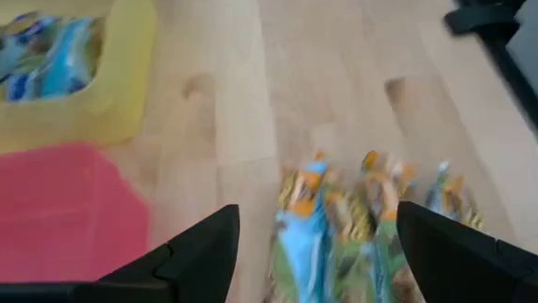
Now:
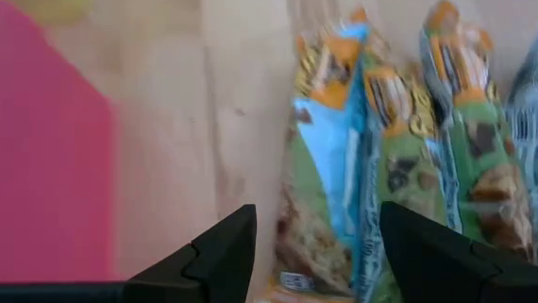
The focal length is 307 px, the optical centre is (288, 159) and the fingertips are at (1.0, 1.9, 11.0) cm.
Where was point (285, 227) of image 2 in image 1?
out of view
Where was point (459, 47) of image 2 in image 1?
[382, 181]
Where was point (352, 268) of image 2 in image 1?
out of view
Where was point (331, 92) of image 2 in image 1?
[302, 207]
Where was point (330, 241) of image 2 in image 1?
out of view
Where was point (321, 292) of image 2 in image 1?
out of view
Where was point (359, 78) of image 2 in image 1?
[320, 198]
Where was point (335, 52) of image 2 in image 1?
[305, 179]
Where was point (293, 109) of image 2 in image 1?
[275, 219]
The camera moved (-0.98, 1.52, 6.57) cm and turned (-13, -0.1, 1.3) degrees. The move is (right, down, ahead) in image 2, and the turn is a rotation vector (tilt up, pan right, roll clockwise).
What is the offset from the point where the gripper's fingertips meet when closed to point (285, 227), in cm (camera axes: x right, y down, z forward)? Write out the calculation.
Same point in image 1: out of view, so can't triangulate
Estimated depth ≈ 11.4 cm
Right of the camera = (x - centre x) × depth / focal length = (285 - 288) × 11.4 / 307 = -0.1 cm
Down from the camera = (y - centre y) × depth / focal length = (227 - 159) × 11.4 / 307 = 2.5 cm
Offset = (right, down, depth) - fingertips = (-0.1, 2.5, 11.4) - (1.0, 1.9, 11.0) = (-1.1, 0.6, 0.4) cm
Between the fingers? yes
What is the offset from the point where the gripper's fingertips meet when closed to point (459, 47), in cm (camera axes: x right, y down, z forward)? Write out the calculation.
Same point in image 1: (382, 181)
Lens distortion: small
Corrected for the turn = (382, 181) rotated by (13, 0.1, -1.3) degrees = (383, 109)
Disparity in x = 383 - 459 = -76 px
Pixels from centre = 383 - 288 = 95 px
Depth = (focal length × move right - pixels from centre × move ahead) / disparity = (307 × (-0.98) - 95 × 6.57) / (-76) = (-300.86 - 624.15) / (-76) = -925.01 / (-76) = 12.2 cm
Right of the camera = (x - centre x) × depth / focal length = (459 - 288) × 12.2 / 307 = 6.8 cm
Down from the camera = (y - centre y) × depth / focal length = (47 - 159) × 12.2 / 307 = -4.5 cm
Offset = (right, down, depth) - fingertips = (6.8, -4.5, 12.2) - (1.0, 1.9, 11.0) = (5.8, -6.4, 1.2) cm
Between the fingers? no
